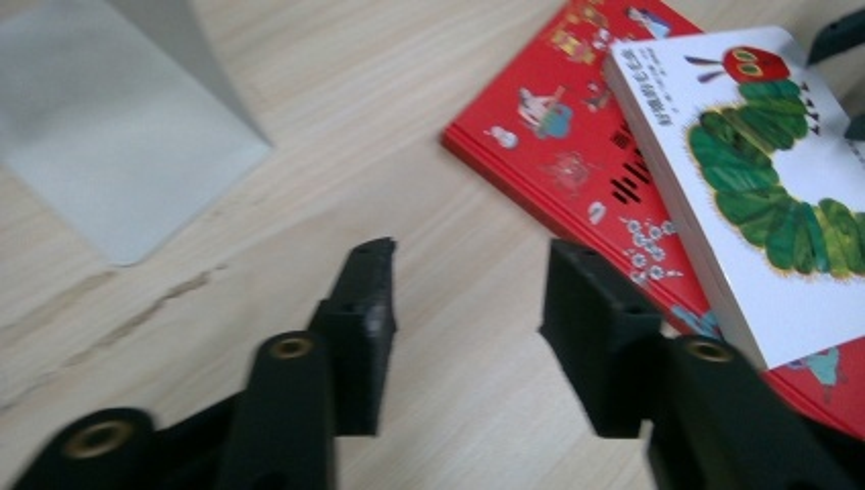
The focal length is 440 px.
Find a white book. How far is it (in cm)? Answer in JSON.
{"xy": [737, 117], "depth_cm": 23.9}
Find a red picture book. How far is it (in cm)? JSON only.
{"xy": [539, 133], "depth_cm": 23.0}
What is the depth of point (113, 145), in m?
0.20
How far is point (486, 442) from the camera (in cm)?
18.6
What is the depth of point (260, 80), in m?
0.23
